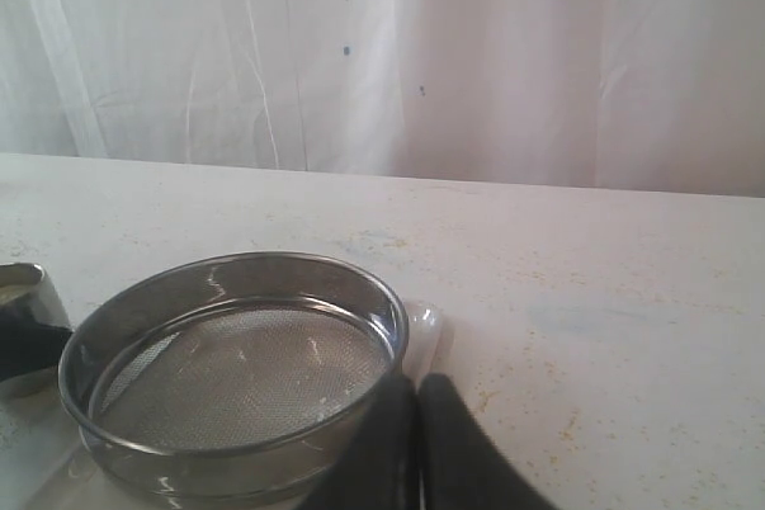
**Could you estimate how far the sieve located at (235, 360) is from the fingertips of the gripper in cm?**
That's about 35.0 cm.

